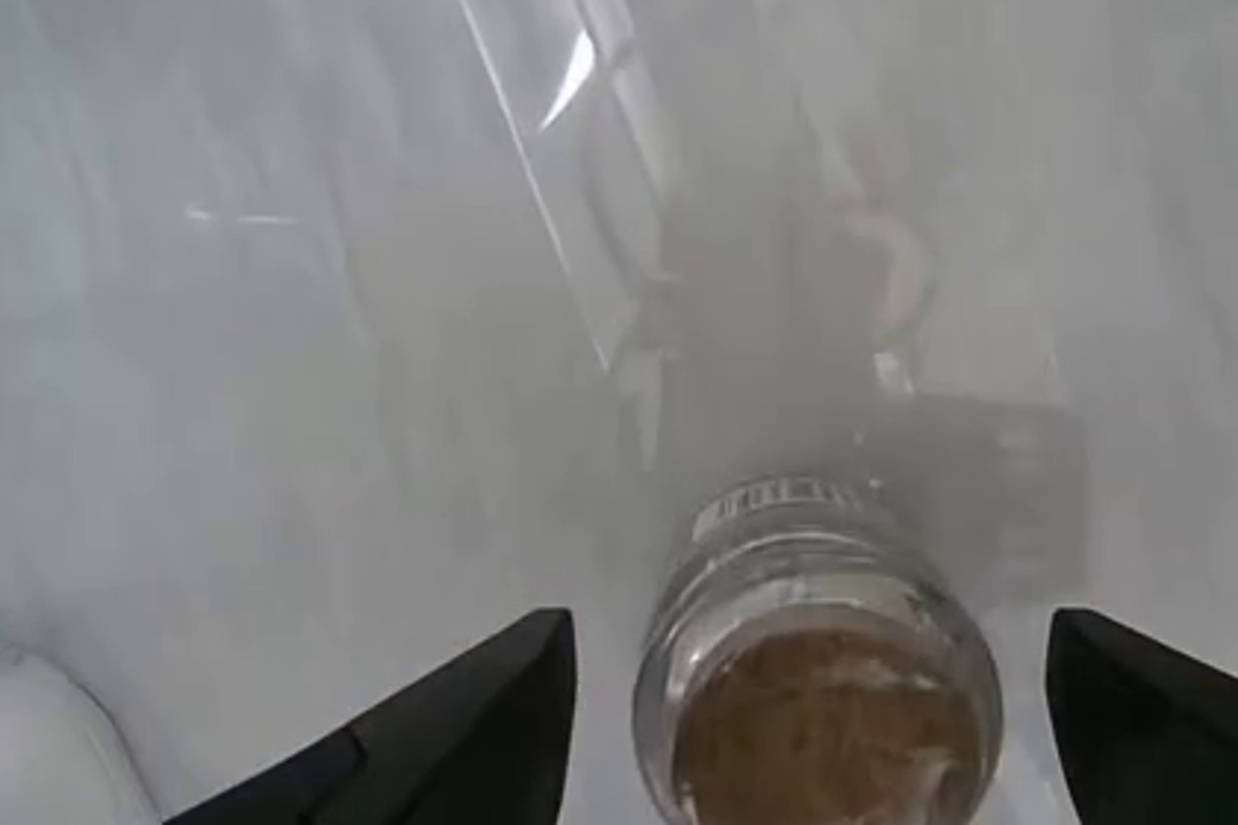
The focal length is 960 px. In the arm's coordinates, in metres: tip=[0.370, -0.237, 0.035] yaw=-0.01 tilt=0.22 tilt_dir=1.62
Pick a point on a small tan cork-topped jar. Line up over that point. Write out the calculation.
Small tan cork-topped jar: pixel (817, 685)
Where the gripper would land: (822, 658)
Gap right in the image ≈ -0.002 m
Gap up in the image ≈ 0.002 m
Image right, in the arm's axes = (cos(yaw), sin(yaw)) = (cos(-0.01), sin(-0.01)) = (1.000, -0.010)
Image up, in the arm's axes = (-sin(yaw), cos(yaw)) = (0.010, 1.000)
Move = gap right * image right + gap up * image up = -0.002 * (1.000, -0.010) + 0.002 * (0.010, 1.000) = (-0.002, 0.002) m
Goal = tip + move = (0.370, -0.237) + (-0.002, 0.002) = (0.368, -0.235) m
Distance to move = sqrt((-0.002)^2 + 0.002^2) = 0.003 m
Lined up before moving (within 0.02 m)? 0.003 < 0.02, so yes
